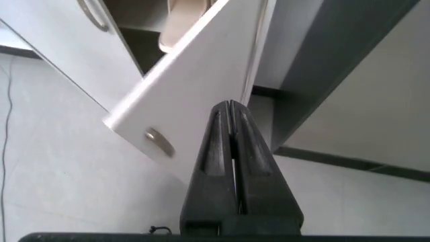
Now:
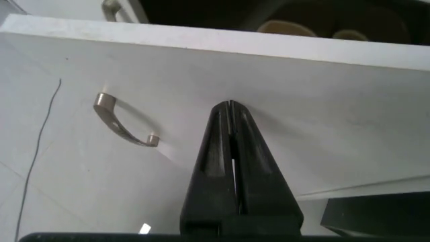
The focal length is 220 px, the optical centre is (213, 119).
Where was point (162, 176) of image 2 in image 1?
[130, 163]
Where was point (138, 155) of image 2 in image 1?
[104, 151]
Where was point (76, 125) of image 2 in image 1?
[34, 141]
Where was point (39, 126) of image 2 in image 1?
out of view
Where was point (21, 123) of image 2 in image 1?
out of view
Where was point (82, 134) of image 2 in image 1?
[43, 147]
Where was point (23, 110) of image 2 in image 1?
out of view
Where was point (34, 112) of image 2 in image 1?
out of view
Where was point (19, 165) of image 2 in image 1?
out of view
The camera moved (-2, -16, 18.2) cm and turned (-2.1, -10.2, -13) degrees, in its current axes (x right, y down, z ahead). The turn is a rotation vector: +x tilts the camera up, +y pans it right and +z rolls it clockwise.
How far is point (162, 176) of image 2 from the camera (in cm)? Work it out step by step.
Same point in image 1: (130, 163)
Lens distortion: small
With the camera's turn undone = (130, 163) rotated by (2.1, 10.2, 13) degrees = (166, 138)
Disparity in y = 138 - 176 = -38 px
Pixels from centre = 138 - 119 = 19 px
Depth = (focal length * move down - pixels from centre * move ahead) / disparity = (220 * (-16) - 19 * 18.2) / (-38) = (-3520 - 345.8) / (-38) = -3865.8 / (-38) = 101.7 cm
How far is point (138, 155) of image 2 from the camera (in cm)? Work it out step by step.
Same point in image 1: (104, 151)
Lens distortion: small
With the camera's turn undone = (104, 151) rotated by (2.1, 10.2, 13) degrees = (146, 122)
Disparity in y = 122 - 155 = -33 px
Pixels from centre = 122 - 119 = 3 px
Depth = (focal length * move down - pixels from centre * move ahead) / disparity = (220 * (-16) - 3 * 18.2) / (-33) = (-3520 - 54.6) / (-33) = -3574.6 / (-33) = 108.3 cm
